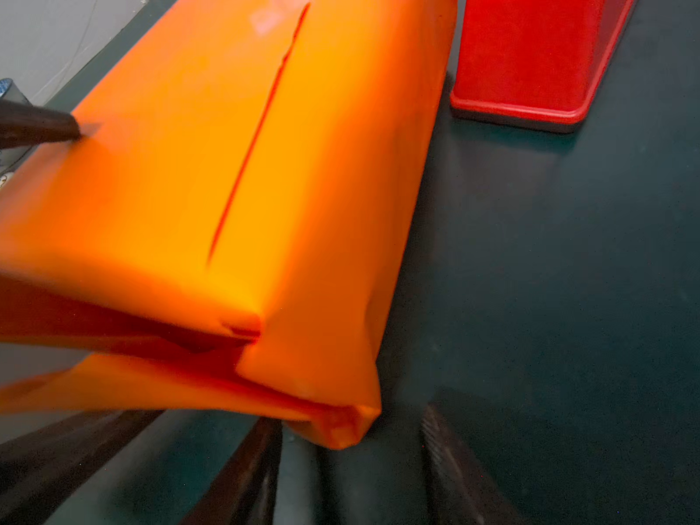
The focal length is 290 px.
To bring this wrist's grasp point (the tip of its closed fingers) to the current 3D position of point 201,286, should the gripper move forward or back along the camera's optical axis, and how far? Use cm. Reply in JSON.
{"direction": "back", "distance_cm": 3.5}

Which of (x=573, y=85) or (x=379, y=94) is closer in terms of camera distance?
(x=379, y=94)

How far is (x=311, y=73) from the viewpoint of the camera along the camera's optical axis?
0.082 m

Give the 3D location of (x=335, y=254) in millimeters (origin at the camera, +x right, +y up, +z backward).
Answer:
(-4, 2, -77)

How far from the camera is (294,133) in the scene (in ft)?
0.246

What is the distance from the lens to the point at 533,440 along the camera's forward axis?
9.1 cm

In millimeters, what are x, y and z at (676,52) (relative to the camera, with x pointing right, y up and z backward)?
(153, 92, -135)

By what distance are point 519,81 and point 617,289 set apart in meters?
0.094

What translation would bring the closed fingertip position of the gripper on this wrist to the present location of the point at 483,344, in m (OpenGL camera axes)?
(0.050, 0.020, -0.011)

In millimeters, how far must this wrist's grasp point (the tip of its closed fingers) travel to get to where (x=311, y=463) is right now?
26

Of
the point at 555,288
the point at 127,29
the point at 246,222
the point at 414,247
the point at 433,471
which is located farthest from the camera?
the point at 127,29

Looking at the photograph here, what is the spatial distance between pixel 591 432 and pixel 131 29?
2.415 ft

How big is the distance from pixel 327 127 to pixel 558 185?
10.6 centimetres

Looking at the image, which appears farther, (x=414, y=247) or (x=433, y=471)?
(x=414, y=247)

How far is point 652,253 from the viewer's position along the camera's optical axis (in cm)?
10.3

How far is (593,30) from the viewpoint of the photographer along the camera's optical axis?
117 mm

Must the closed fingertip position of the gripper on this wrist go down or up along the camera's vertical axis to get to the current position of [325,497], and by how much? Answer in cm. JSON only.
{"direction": "down", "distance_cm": 2.7}

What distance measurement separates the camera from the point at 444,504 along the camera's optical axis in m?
0.083

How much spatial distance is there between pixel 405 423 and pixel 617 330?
75mm

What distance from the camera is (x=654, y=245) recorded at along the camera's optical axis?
104 millimetres

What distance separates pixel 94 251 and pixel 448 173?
13.9 centimetres

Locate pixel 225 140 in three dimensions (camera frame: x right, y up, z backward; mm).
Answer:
(-33, 30, -77)

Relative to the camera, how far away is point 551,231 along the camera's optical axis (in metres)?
0.117

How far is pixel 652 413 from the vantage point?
3.36 inches

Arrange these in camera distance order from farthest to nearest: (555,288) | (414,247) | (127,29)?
(127,29) → (414,247) → (555,288)

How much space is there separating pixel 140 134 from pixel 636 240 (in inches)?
6.73

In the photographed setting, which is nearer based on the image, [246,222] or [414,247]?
[246,222]
